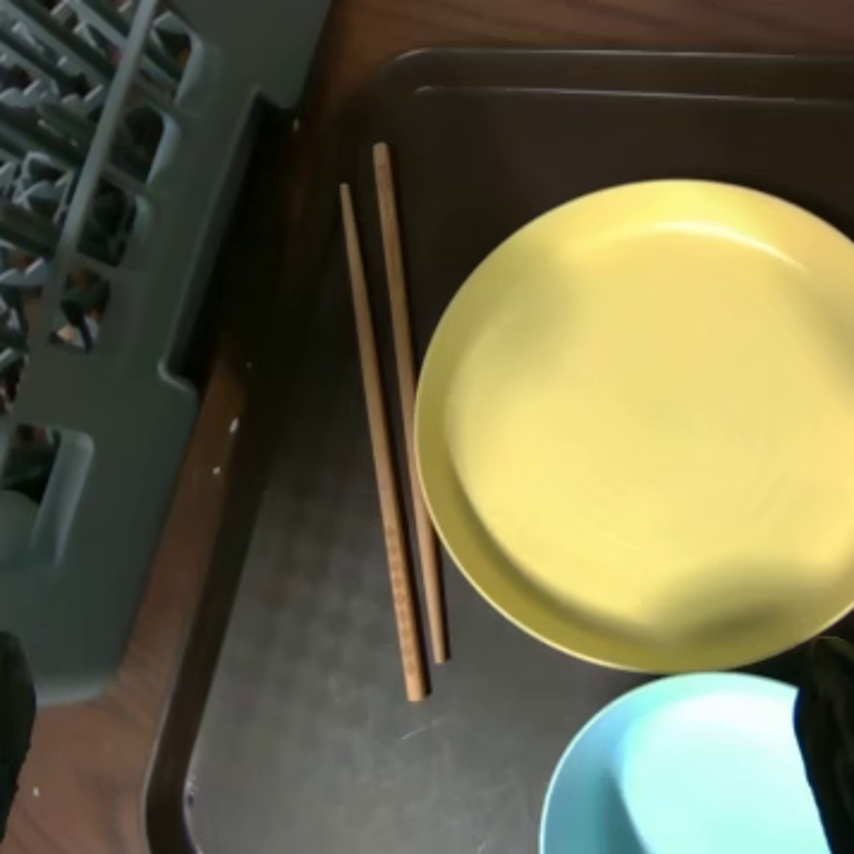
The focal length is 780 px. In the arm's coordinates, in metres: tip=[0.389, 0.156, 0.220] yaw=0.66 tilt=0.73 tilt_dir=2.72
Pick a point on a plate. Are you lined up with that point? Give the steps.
Plate: at (680, 388)
Spot straight below the gripper: (631, 621)
Error right in the picture: about 0.023 m
Error up in the picture: about 0.090 m
Picture right, in the arm's axes = (cos(yaw), sin(yaw)) = (cos(0.66), sin(0.66)) = (0.790, 0.613)
Picture up, in the arm's axes = (-sin(yaw), cos(yaw)) = (-0.613, 0.790)
Move = error right * picture right + error up * picture up = 0.023 * (0.790, 0.613) + 0.090 * (-0.613, 0.790) = (-0.037, 0.085) m
Goal = tip + move = (0.389, 0.156) + (-0.037, 0.085) = (0.352, 0.241) m
Distance to move = sqrt((-0.037)^2 + 0.085^2) = 0.093 m
Lined up (within 0.02 m)? 0.093 >= 0.02, so no
